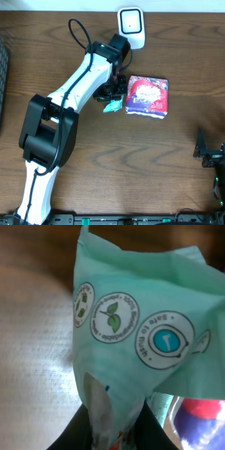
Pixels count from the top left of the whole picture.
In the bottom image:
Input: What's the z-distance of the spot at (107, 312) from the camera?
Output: Approx. 0.080 metres.
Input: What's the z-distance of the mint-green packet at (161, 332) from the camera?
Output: Approx. 0.075 metres.
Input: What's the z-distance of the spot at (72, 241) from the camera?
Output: Approx. 0.095 metres.
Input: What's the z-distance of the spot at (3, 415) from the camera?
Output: Approx. 0.145 metres.
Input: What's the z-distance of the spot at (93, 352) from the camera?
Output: Approx. 0.078 metres.
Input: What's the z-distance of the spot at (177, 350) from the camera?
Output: Approx. 0.076 metres.
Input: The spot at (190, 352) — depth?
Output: Approx. 0.081 metres.
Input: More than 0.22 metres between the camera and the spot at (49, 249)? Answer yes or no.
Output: No.
